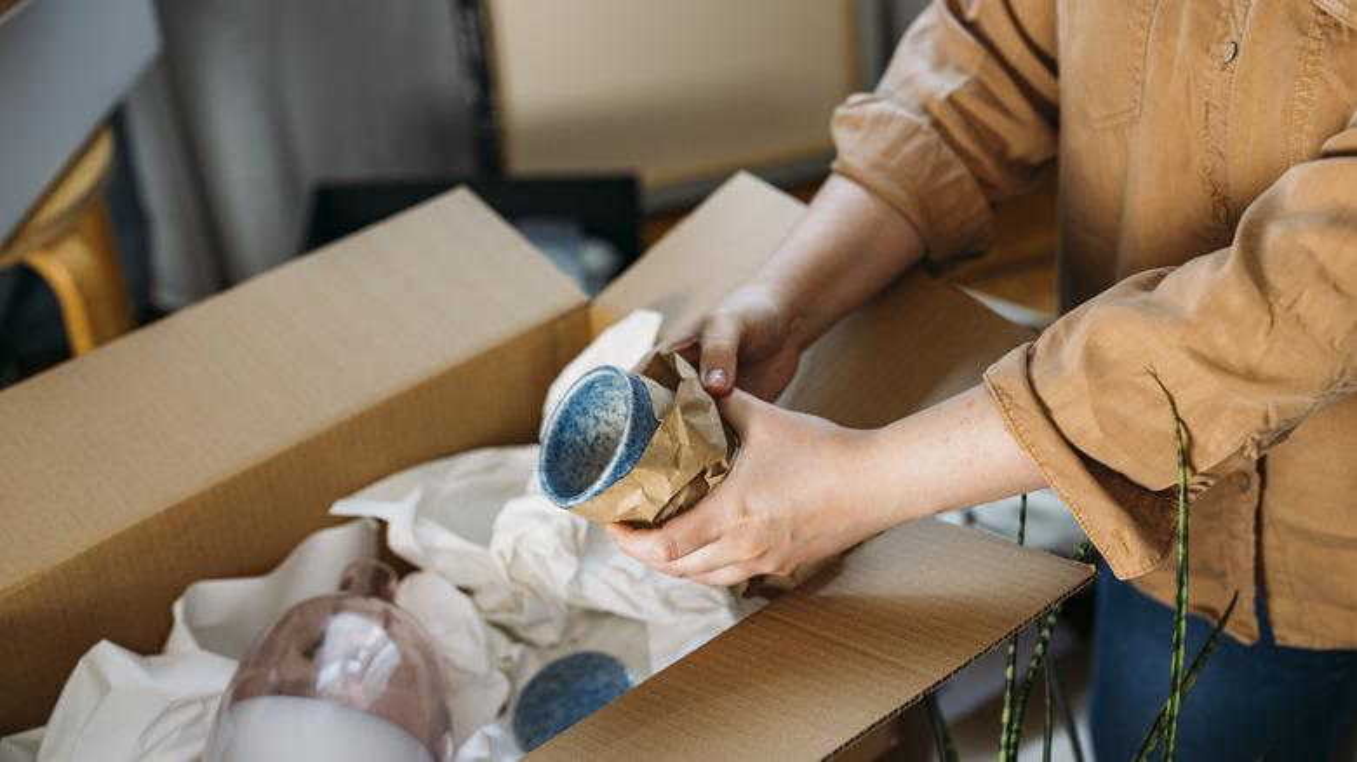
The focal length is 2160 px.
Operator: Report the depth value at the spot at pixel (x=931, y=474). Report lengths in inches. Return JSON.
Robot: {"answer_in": 48.7}
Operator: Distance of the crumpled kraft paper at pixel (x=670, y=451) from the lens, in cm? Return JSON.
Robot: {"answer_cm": 122.2}
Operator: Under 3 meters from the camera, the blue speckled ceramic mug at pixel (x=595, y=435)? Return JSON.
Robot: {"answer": true}
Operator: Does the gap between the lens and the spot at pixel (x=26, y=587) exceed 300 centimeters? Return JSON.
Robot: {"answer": false}
